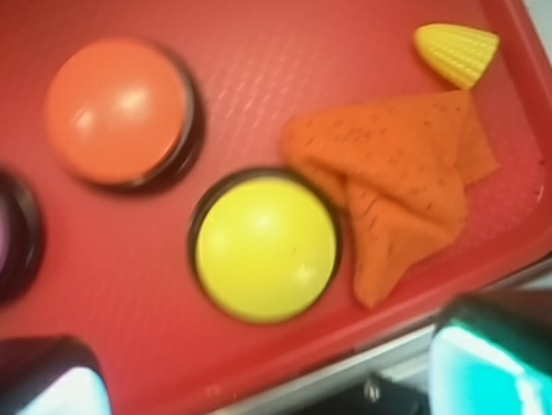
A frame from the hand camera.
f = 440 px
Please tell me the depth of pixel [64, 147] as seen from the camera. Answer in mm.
Somewhere near 224 millimetres.
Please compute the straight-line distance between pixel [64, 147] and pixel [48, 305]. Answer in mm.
About 94 millimetres, straight-line.
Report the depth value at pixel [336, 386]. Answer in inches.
It's about 10 inches away.
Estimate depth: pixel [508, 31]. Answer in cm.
I'd say 25 centimetres.
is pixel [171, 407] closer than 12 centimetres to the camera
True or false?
false
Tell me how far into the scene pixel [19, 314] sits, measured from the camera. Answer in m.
The depth is 0.25 metres.
